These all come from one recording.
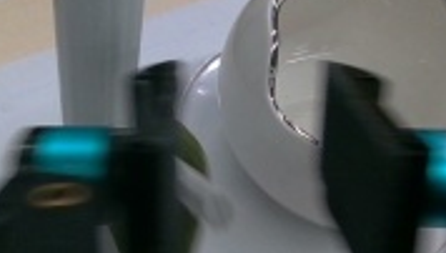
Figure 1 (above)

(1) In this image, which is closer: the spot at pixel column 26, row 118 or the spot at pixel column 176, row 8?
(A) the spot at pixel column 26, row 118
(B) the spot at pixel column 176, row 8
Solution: (A) the spot at pixel column 26, row 118
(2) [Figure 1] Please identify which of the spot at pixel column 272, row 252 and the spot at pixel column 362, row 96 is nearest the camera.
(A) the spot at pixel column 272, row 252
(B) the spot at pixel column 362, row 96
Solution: (B) the spot at pixel column 362, row 96
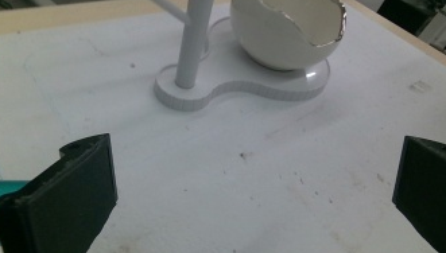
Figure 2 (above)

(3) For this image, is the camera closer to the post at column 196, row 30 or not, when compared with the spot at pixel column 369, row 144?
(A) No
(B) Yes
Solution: (B) Yes
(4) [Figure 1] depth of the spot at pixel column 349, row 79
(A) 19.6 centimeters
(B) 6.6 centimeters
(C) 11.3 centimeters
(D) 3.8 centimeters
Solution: (C) 11.3 centimeters
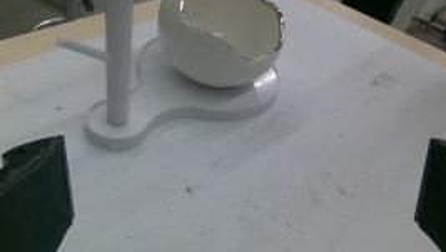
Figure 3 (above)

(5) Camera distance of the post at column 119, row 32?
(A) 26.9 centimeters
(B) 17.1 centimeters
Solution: (A) 26.9 centimeters
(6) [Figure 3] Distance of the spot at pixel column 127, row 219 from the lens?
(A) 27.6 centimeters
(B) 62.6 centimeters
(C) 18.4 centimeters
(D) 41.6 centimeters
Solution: (A) 27.6 centimeters
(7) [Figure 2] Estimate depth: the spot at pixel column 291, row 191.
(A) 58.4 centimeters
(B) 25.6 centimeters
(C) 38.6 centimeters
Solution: (B) 25.6 centimeters
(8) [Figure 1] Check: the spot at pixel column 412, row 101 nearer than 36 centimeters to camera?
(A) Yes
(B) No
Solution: (A) Yes
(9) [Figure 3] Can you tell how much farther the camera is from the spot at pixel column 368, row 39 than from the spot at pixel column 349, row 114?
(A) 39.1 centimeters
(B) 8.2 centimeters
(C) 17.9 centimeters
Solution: (C) 17.9 centimeters
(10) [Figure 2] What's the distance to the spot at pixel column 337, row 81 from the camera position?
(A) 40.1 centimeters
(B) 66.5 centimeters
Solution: (A) 40.1 centimeters
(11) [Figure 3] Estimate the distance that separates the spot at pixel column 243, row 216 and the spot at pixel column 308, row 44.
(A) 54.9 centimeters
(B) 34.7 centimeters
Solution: (B) 34.7 centimeters
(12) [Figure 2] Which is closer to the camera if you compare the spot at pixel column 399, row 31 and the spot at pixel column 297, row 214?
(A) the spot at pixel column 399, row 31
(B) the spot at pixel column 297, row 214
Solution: (B) the spot at pixel column 297, row 214
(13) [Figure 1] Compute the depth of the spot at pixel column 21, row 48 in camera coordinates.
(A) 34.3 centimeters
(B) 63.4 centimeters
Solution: (A) 34.3 centimeters
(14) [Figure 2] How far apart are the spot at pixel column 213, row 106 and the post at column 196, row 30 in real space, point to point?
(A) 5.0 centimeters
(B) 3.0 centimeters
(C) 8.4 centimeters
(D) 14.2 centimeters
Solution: (C) 8.4 centimeters
